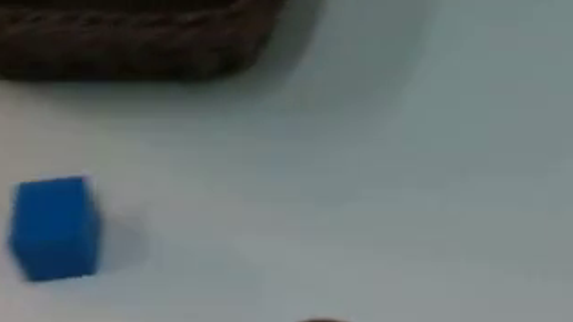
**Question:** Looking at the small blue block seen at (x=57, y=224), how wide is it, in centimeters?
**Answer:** 3 cm.

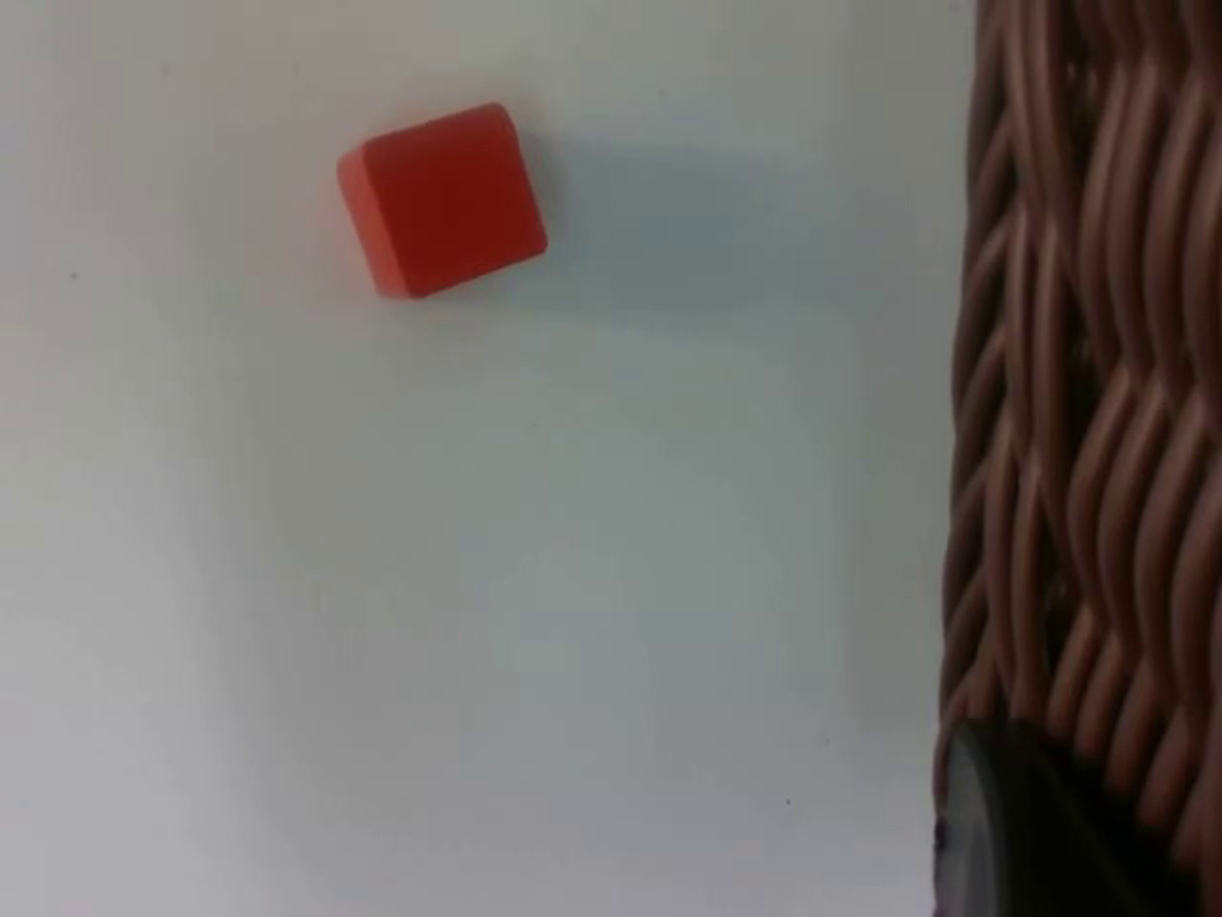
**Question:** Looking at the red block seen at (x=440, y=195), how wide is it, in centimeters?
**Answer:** 4 cm.

